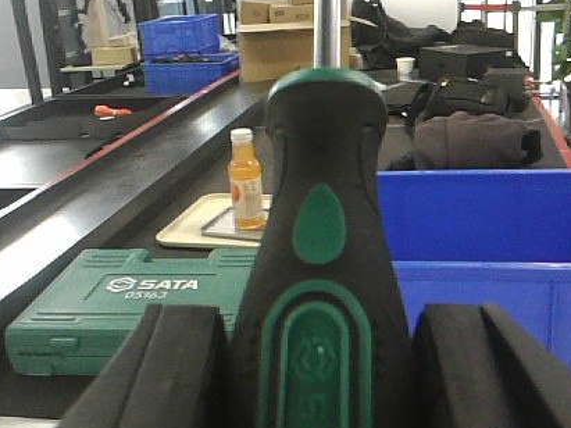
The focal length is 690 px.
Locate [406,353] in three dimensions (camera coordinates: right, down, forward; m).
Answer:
(0.018, 0.021, 0.103)

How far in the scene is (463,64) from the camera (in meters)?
2.406

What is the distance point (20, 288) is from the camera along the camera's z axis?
1.058m

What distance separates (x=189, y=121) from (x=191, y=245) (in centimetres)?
101.1

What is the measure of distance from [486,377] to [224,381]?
0.121 ft

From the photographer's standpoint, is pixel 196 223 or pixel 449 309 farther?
pixel 196 223

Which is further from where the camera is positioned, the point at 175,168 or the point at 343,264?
the point at 175,168

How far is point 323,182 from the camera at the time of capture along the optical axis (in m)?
0.111

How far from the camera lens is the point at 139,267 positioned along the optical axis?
110.6 centimetres

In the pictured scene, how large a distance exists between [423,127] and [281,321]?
155.6cm

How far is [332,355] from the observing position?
0.097m

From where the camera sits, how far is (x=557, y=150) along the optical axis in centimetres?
168.9

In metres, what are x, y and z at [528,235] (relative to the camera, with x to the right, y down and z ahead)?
(0.392, 0.035, 1.100)

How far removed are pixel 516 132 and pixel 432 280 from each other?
788 millimetres

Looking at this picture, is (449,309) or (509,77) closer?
(449,309)

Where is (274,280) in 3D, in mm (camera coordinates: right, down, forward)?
(-2, 10, 103)

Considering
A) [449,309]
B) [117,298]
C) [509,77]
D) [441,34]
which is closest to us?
[449,309]

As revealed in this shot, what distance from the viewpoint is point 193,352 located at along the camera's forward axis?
97 mm

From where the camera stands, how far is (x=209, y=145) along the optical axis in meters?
1.782

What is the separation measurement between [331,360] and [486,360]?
0.071ft

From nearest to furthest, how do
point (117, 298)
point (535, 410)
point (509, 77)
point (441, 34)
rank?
point (535, 410), point (117, 298), point (509, 77), point (441, 34)

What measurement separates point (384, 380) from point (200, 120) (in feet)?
7.255

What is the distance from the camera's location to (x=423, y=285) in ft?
2.691
